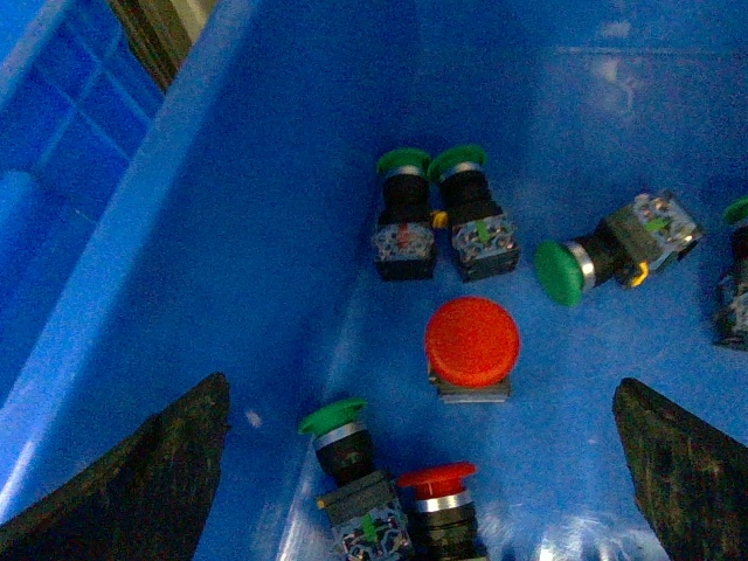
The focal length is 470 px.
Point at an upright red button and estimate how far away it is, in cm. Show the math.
Position in the image: (470, 343)
Edges: (424, 343), (520, 343)
Span in the image = 520 - 424 = 96 px
Physical span ≈ 4.0 cm
Distance from the camera = focal length × physical span / span in the image = 470 × 4.0 / 96 = 19.6 cm
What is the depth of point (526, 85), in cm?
35.1
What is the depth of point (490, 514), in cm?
22.9
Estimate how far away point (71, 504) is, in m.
0.07
